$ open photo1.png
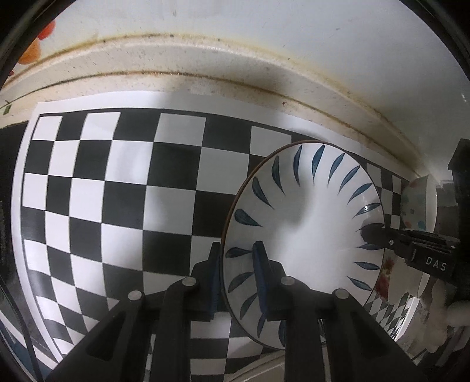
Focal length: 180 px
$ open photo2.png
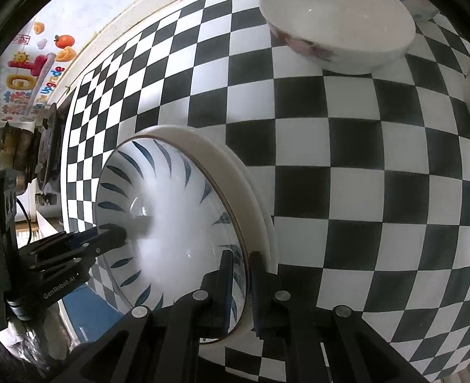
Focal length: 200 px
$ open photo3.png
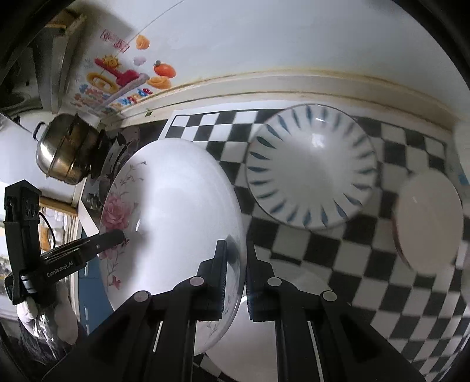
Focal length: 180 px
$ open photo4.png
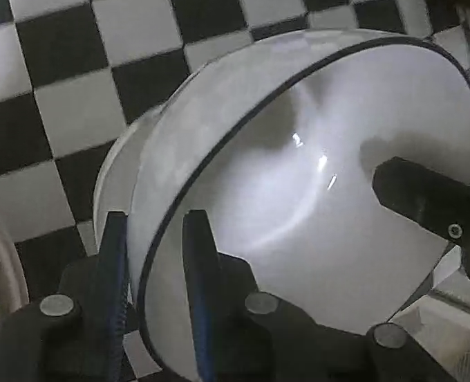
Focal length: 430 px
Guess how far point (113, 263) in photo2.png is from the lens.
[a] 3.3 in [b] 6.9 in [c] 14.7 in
[b] 6.9 in
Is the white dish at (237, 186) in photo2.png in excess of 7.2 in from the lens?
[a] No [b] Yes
[a] No
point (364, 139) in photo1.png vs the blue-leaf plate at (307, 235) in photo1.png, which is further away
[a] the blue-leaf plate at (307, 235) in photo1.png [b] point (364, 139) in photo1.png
[b] point (364, 139) in photo1.png
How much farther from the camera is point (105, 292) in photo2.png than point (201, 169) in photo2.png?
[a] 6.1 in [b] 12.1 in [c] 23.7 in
[a] 6.1 in
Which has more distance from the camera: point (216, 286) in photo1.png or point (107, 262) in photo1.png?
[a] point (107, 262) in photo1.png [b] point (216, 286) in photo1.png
[a] point (107, 262) in photo1.png
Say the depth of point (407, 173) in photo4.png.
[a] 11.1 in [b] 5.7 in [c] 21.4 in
[b] 5.7 in
